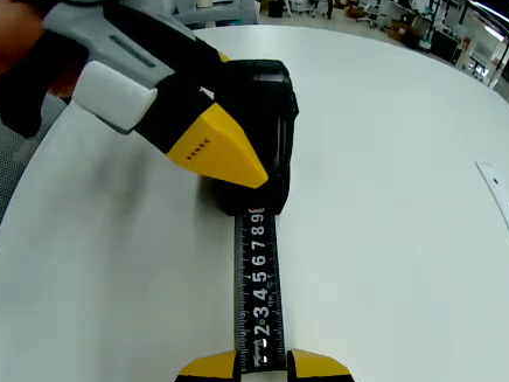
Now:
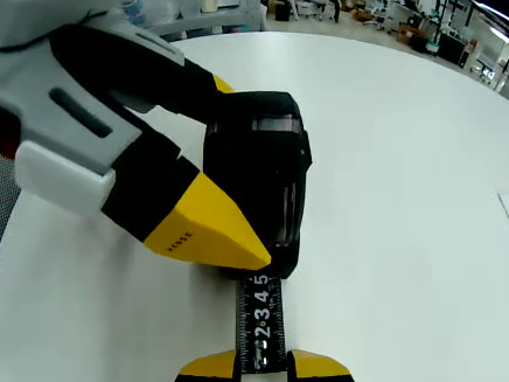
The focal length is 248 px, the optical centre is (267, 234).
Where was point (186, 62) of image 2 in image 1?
[196, 39]
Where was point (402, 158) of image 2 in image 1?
[384, 130]
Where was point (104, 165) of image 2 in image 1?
[152, 82]
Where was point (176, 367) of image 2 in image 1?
[180, 300]
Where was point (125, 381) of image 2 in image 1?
[129, 319]
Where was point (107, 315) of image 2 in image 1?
[116, 259]
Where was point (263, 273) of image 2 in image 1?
[261, 209]
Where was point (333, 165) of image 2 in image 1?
[321, 133]
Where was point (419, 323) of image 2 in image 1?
[405, 263]
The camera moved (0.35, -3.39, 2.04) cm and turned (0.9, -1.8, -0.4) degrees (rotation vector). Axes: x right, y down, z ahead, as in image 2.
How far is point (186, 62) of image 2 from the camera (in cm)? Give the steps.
Match in image 1: (196, 39)
Lens distortion: too large to triangulate
Estimated depth ~ 11.3 cm
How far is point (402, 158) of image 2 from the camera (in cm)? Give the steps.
Match in image 1: (384, 130)
Lens distortion: too large to triangulate
Estimated depth ~ 20.6 cm
